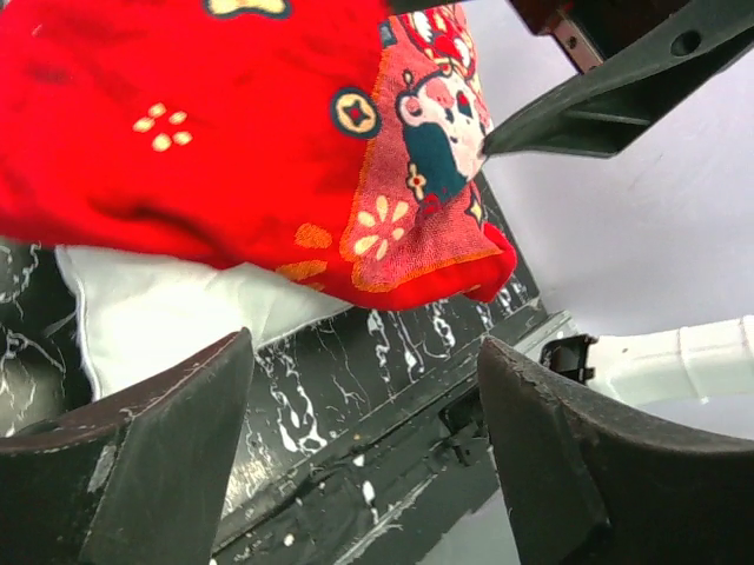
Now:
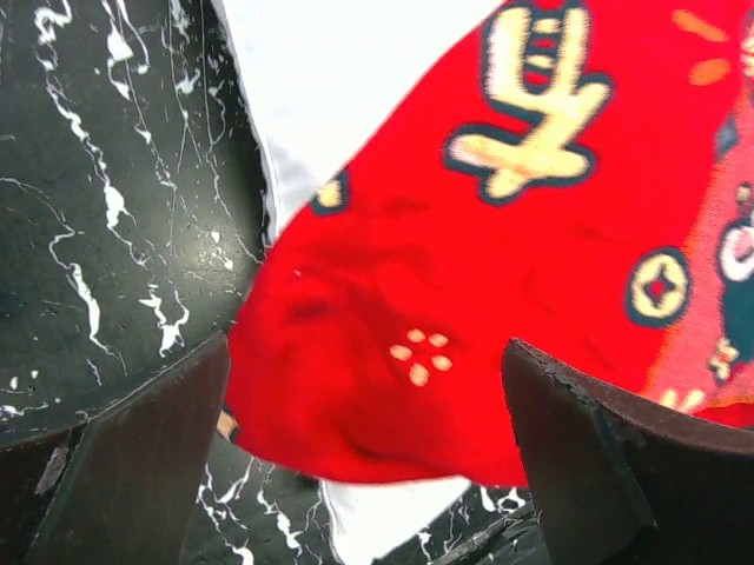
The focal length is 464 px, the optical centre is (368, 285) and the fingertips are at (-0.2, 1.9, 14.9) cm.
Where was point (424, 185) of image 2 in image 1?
out of view
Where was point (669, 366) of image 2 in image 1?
[375, 174]
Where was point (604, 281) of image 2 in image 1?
[313, 97]
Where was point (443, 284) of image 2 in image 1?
[176, 70]
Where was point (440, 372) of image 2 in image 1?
[180, 143]
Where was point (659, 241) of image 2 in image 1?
[351, 82]
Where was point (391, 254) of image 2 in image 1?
[124, 36]
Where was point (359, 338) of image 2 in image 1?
[101, 106]
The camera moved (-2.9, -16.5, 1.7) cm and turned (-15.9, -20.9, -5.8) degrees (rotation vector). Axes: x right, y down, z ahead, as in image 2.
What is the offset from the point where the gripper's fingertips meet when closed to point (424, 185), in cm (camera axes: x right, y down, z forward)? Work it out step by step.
In image 1: out of view, so can't triangulate
Estimated depth: about 16.6 cm
Right of the camera = (x - centre x) * depth / focal length = (424 - 368) * 16.6 / 464 = 2.0 cm
Down from the camera = (y - centre y) * depth / focal length = (185 - 285) * 16.6 / 464 = -3.6 cm
From the fingertips = (right, down, depth) - fingertips = (2.0, -3.6, 16.6) - (-0.2, 1.9, 14.9) = (2.2, -5.5, 1.7) cm
Is that point where the fingertips would close? no
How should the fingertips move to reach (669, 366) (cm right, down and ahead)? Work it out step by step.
In image 1: (375, 174)
Lens distortion: small
With the camera's turn undone = (375, 174) rotated by (15.9, 20.9, 5.8) degrees = (588, 17)
Disparity in y = 17 - 366 = -349 px
Pixels from centre = 17 - 285 = -268 px
Depth = (focal length * move down - pixels from centre * move ahead) / disparity = (464 * (-16.5) - (-268) * 1.7) / (-349) = (-7656 - (-455.6)) / (-349) = -7200.4 / (-349) = 20.6 cm
Right of the camera: about 13.6 cm
Down from the camera: about 3.7 cm
From the fingertips = (right, down, depth) - fingertips = (13.6, 3.7, 20.6) - (-0.2, 1.9, 14.9) = (13.8, 1.8, 5.7) cm
Is that point where the fingertips would close? no
